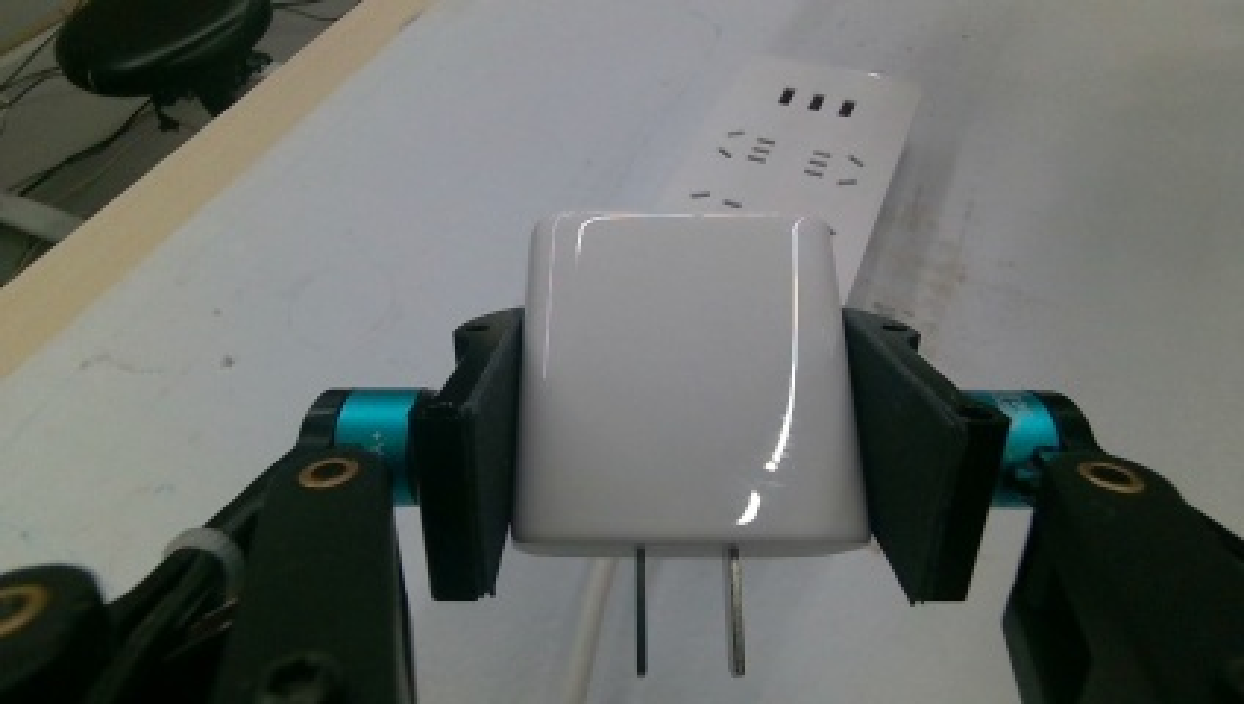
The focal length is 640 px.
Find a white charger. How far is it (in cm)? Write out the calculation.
Location: (688, 450)
Endpoints: (520, 444), (855, 444)
Apparent size = 855 - 520 = 335 px
True size ≈ 4.9 cm
Distance from the camera = focal length × true size / apparent size = 640 × 4.9 / 335 = 9.4 cm
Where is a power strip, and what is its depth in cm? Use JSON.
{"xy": [796, 145], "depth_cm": 27.8}
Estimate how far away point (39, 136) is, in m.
1.64
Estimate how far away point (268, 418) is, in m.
0.26
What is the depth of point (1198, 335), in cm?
24.2
